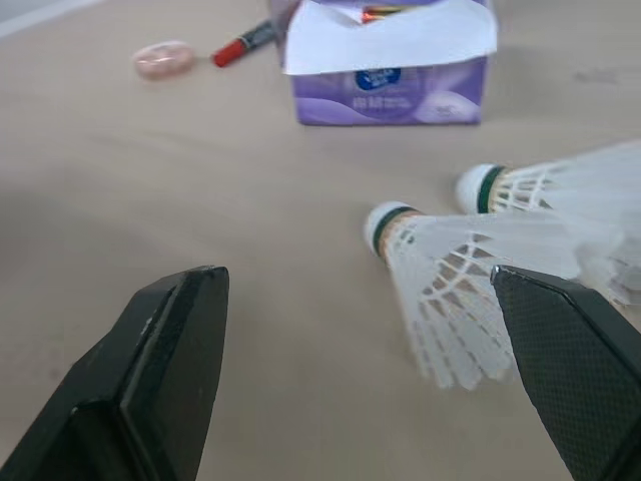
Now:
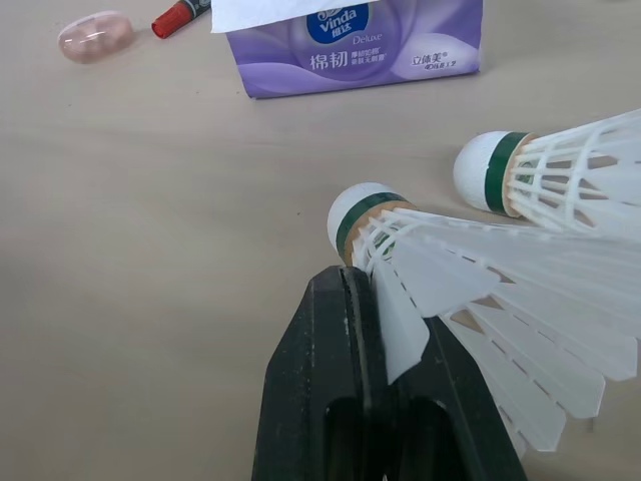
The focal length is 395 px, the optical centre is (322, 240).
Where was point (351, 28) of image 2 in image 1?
[387, 81]
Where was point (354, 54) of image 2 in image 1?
[386, 100]
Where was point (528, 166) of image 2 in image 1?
[505, 188]
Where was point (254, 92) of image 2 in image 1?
[305, 120]
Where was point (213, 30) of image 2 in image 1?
[286, 72]
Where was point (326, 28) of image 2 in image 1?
[368, 79]
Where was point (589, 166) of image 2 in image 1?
[543, 189]
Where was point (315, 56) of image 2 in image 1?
[357, 98]
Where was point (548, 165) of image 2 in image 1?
[518, 187]
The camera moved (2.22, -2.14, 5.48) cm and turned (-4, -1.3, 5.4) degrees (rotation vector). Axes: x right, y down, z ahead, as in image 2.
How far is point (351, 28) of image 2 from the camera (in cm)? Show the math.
In image 1: (387, 81)
Lens distortion: small
Corrected for the turn = (387, 81) rotated by (4, 1.3, -5.4) degrees = (381, 41)
Disparity in x = 381 - 351 = 30 px
Pixels from centre = 381 - 322 = 59 px
Depth = (focal length * move right - pixels from centre * move ahead) / disparity = (395 * 2.22 - 59 * 5.48) / 30 = (876.9 - 323.32) / 30 = 553.58 / 30 = 18.5 cm
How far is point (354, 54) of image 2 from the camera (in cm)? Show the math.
In image 1: (386, 100)
Lens distortion: small
Corrected for the turn = (386, 100) rotated by (4, 1.3, -5.4) degrees = (382, 61)
Disparity in x = 382 - 354 = 28 px
Pixels from centre = 382 - 322 = 60 px
Depth = (focal length * move right - pixels from centre * move ahead) / disparity = (395 * 2.22 - 60 * 5.48) / 28 = (876.9 - 328.8) / 28 = 548.1 / 28 = 19.6 cm
